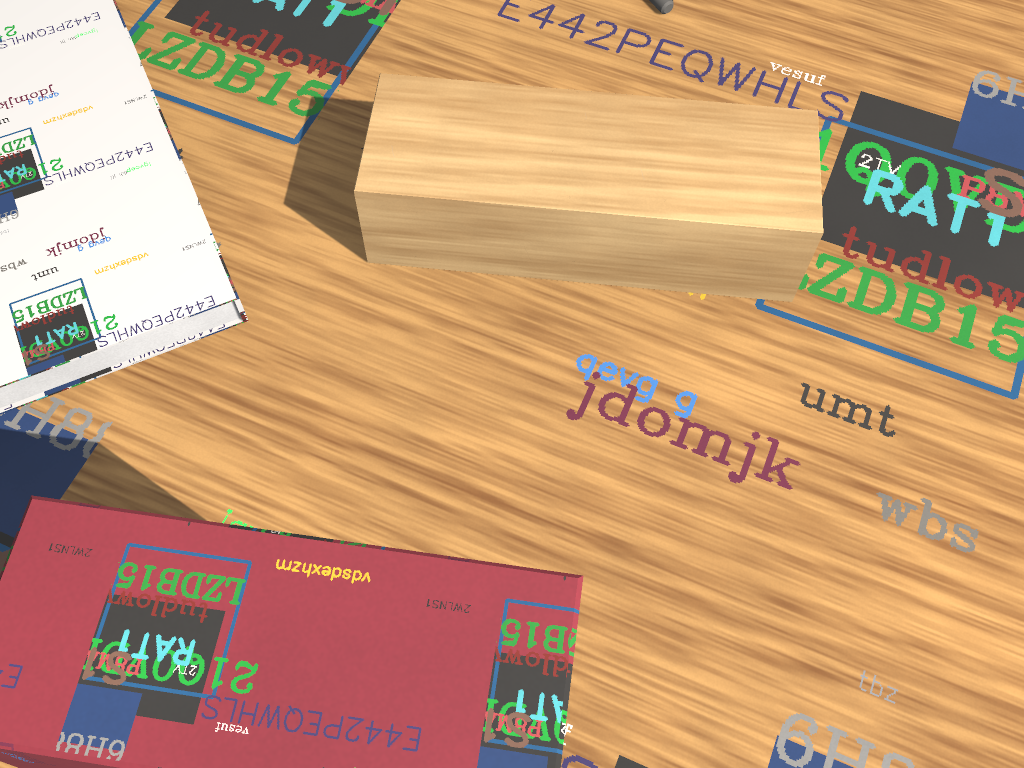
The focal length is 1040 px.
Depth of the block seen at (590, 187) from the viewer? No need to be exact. roughly 37 cm
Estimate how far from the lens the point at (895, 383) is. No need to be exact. roughly 39 cm
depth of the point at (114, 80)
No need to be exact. roughly 43 cm
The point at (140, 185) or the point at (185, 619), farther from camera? the point at (140, 185)
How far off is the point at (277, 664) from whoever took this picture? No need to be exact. roughly 15 cm
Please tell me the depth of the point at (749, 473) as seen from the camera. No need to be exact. roughly 37 cm
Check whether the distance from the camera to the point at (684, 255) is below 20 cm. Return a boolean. false
